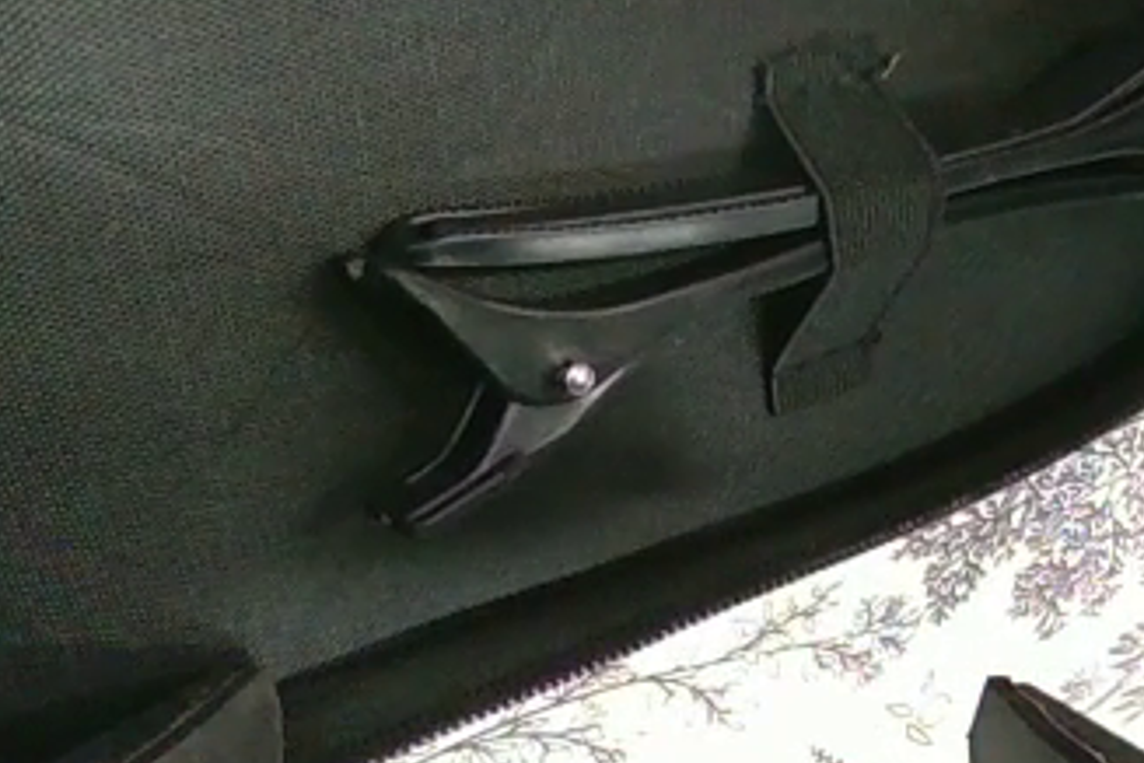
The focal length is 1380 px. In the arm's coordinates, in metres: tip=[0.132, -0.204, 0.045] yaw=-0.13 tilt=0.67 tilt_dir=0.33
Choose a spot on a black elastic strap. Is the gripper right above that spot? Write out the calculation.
Black elastic strap: pixel (876, 176)
Where the gripper would land: (501, 592)
Offset right in the image ~ 0.044 m
Offset up in the image ~ 0.046 m
Image right, in the arm's axes = (cos(yaw), sin(yaw)) = (cos(-0.13), sin(-0.13)) = (0.992, -0.130)
Image up, in the arm's axes = (-sin(yaw), cos(yaw)) = (0.130, 0.992)
Move = offset right * image right + offset up * image up = 0.044 * (0.992, -0.130) + 0.046 * (0.130, 0.992) = (0.050, 0.040) m
Goal = tip + move = (0.132, -0.204) + (0.050, 0.040) = (0.182, -0.164) m
Length of the move = sqrt(0.050**2 + 0.040**2) = 0.064 m
Lined up (within 0.02 m)? 0.064 >= 0.02, so no
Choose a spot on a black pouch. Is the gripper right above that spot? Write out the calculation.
Black pouch: pixel (120, 124)
Where the gripper would land: (501, 592)
Offset right in the image ~ -0.032 m
Offset up in the image ~ 0.062 m
Image right, in the arm's axes = (cos(yaw), sin(yaw)) = (cos(-0.13), sin(-0.13)) = (0.992, -0.130)
Image up, in the arm's axes = (-sin(yaw), cos(yaw)) = (0.130, 0.992)
Move = offset right * image right + offset up * image up = -0.032 * (0.992, -0.130) + 0.062 * (0.130, 0.992) = (-0.024, 0.066) m
Goal = tip + move = (0.132, -0.204) + (-0.024, 0.066) = (0.108, -0.138) m
Length of the move = sqrt((-0.024)**2 + 0.066**2) = 0.070 m
Lined up (within 0.02 m)? 0.070 >= 0.02, so no
